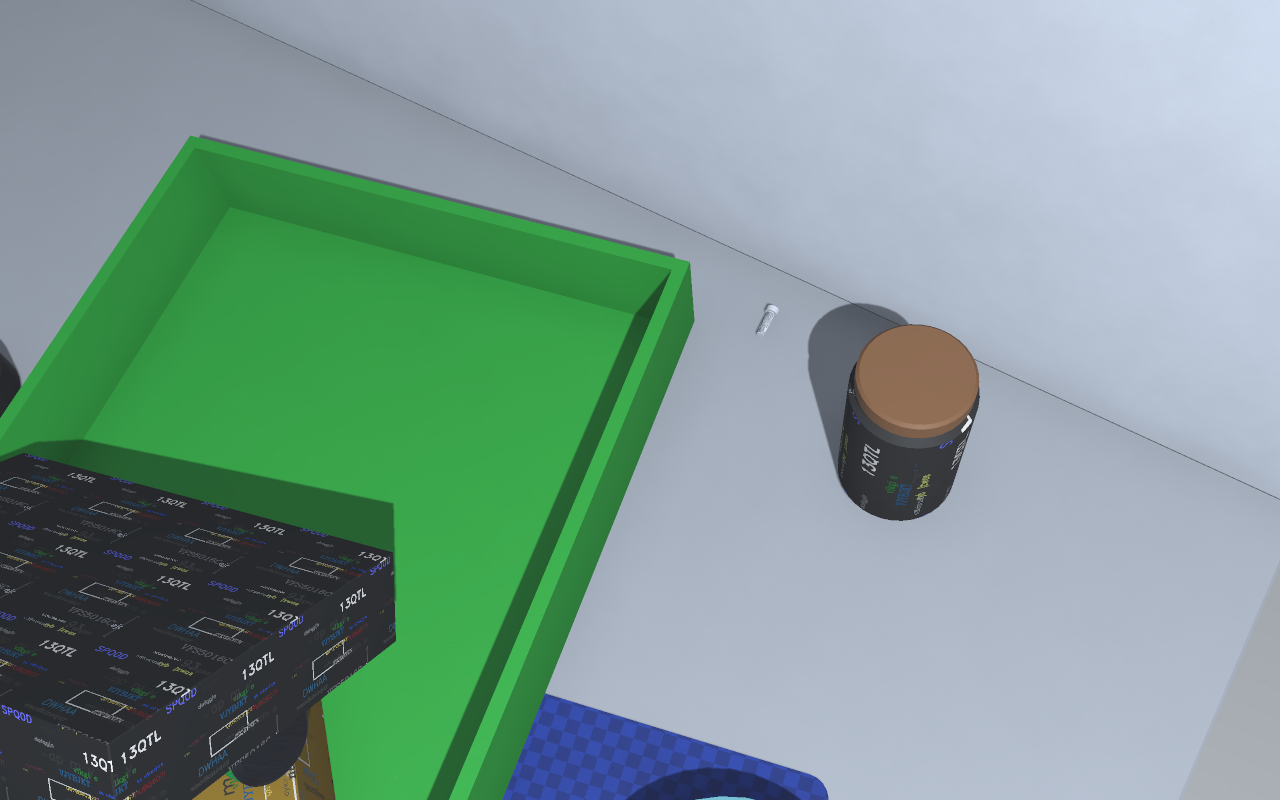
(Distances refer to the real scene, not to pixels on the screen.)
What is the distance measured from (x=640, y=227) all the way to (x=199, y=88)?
417 mm

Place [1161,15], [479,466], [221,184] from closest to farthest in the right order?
[1161,15] → [479,466] → [221,184]

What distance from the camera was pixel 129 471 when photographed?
0.886 metres

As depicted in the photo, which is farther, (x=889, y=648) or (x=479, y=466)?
(x=479, y=466)

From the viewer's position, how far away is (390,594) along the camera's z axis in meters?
0.698

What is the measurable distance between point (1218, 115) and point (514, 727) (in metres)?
0.505

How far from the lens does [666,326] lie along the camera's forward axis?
0.834 m

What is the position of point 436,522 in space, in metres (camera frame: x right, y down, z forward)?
(-0.139, 0.084, 0.848)

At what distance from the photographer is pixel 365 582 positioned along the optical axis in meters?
0.673

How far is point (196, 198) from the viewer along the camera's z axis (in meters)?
0.953

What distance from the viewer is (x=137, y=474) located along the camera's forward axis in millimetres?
885

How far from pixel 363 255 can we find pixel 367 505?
21.4 cm

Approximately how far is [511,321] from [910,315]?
29.0 centimetres

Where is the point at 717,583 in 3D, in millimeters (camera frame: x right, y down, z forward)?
(51, 120, 815)

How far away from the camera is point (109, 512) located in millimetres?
728

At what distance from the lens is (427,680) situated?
2.607 ft

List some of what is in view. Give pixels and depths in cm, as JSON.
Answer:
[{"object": "bolt", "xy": [767, 319], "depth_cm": 90.2}]

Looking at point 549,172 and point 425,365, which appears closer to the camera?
point 425,365
